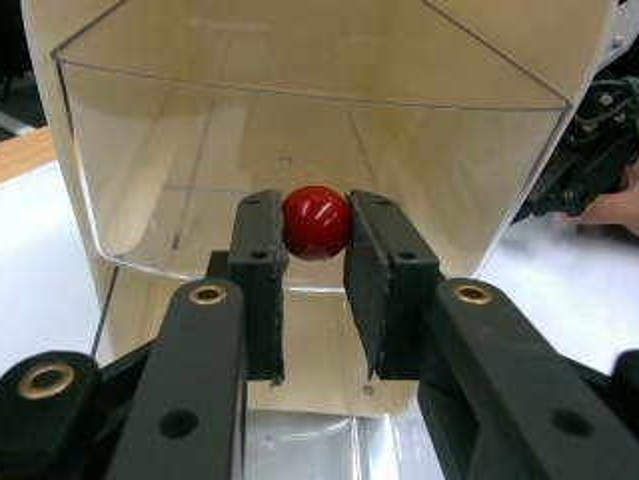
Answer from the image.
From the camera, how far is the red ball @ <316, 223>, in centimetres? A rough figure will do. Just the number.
11
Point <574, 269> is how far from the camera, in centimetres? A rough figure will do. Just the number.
34
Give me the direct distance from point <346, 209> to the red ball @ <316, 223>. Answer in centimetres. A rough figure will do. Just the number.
1
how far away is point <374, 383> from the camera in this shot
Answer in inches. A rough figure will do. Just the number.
8
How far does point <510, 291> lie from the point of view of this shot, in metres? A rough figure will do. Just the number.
0.31
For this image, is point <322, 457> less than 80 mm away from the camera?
no
